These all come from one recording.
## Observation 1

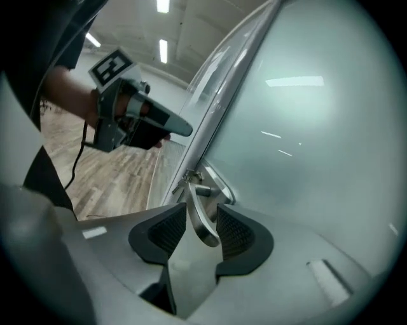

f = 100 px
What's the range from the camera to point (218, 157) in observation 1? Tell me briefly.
Estimated at 0.22 meters.
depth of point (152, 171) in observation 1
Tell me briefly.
Close to 2.01 meters.
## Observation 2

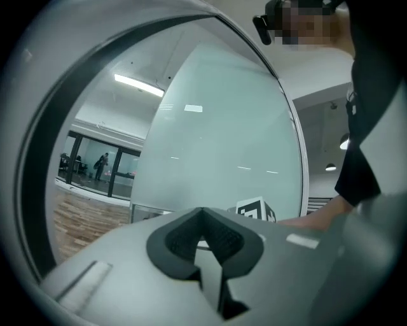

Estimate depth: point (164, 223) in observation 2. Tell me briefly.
Close to 0.07 meters.
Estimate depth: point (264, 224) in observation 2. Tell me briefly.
0.06 meters.
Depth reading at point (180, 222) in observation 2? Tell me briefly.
0.07 meters or so.
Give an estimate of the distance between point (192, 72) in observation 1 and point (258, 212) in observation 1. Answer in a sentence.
I'd say 5.01 meters.
